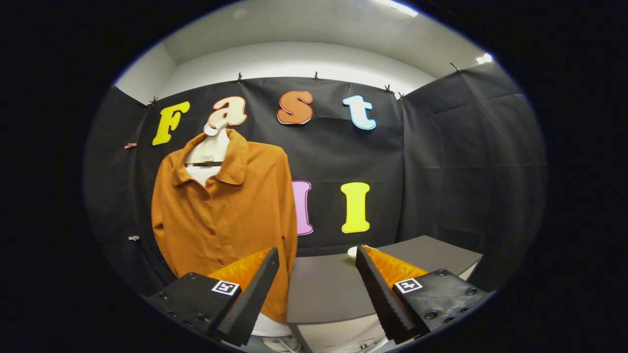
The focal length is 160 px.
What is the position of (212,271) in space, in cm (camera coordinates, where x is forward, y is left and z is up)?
(29.1, 27.6, -26.6)

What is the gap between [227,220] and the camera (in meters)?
0.319

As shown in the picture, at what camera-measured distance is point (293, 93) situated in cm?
82.0

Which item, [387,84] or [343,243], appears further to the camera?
[387,84]

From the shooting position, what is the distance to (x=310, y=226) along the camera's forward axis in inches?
32.66

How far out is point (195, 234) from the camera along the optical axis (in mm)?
292

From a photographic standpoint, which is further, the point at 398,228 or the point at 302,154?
the point at 398,228

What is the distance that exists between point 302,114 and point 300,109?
48 millimetres

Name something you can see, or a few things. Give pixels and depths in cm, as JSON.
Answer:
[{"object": "white mannequin torso", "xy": [208, 152], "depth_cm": 34.8}, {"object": "grey table", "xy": [333, 284], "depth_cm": 30.3}, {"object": "orange-brown buttoned shirt", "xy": [225, 211], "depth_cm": 32.2}]

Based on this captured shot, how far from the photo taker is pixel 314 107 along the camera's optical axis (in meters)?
0.842

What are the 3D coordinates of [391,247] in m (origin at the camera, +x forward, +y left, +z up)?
(0.442, -0.241, -0.238)

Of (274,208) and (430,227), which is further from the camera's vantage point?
(430,227)

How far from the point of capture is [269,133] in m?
0.792

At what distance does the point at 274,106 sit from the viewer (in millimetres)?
801

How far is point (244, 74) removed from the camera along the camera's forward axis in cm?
78.0

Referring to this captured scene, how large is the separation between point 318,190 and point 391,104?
2.934ft

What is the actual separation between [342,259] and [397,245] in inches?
7.53

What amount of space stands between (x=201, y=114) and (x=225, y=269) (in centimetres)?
102.1
